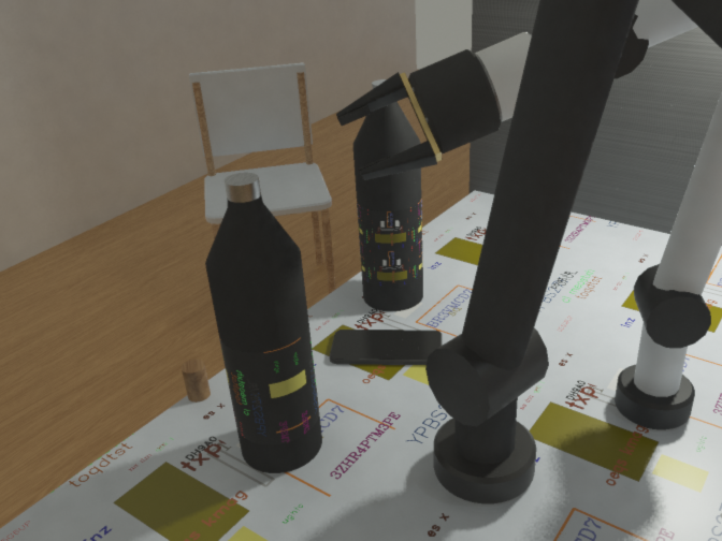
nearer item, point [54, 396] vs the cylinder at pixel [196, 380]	cylinder at pixel [196, 380]
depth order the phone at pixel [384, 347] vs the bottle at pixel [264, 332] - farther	phone
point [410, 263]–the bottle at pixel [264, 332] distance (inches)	14.0
